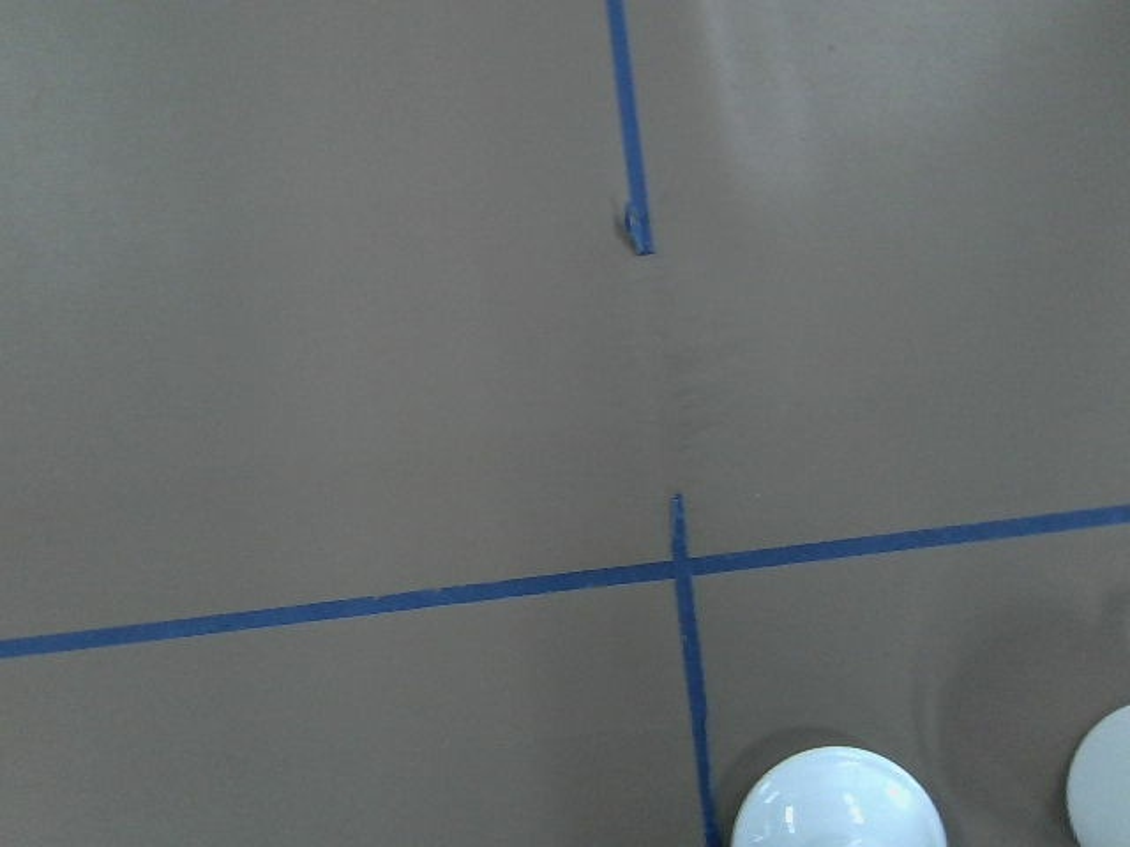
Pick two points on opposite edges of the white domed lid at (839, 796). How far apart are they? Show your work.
Physical size ≈ 9.1 cm
Edges: (747, 796), (927, 796)
Size in the image = 927 - 747 = 180 px
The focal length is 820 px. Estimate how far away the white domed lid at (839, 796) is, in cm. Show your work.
Depth = focal length × physical size / size in the image = 820 × 9.1 / 180 = 41.5 cm
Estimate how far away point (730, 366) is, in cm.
45.0
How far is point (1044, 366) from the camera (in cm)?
44.4
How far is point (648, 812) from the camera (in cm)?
42.9
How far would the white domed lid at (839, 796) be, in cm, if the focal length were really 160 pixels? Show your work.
Depth = focal length × physical size / size in the image = 160 × 9.1 / 180 = 8.1 cm
